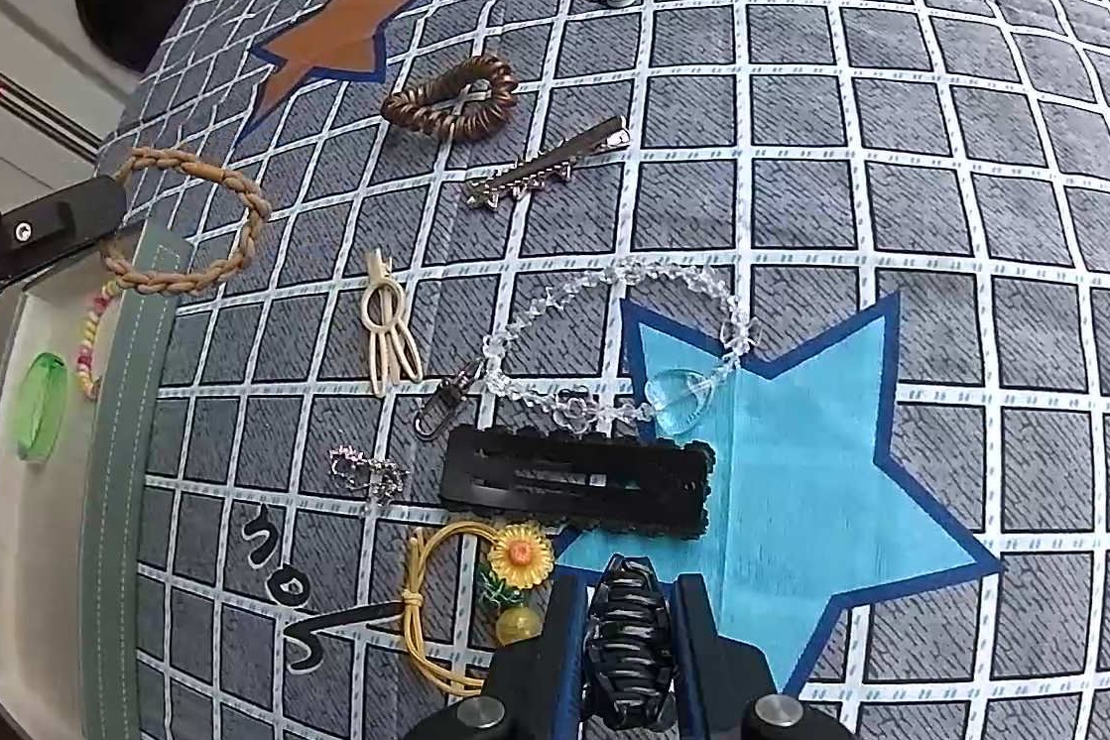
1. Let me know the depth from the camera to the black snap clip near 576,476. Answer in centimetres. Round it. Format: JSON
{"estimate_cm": 18}
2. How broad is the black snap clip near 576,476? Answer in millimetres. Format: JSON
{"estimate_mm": 26}
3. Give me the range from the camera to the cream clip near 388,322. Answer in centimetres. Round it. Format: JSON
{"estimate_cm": 21}
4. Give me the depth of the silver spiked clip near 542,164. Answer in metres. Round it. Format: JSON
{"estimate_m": 0.20}
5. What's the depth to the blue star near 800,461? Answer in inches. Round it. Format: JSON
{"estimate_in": 7}
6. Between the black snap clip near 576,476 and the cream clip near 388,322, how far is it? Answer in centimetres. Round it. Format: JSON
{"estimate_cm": 9}
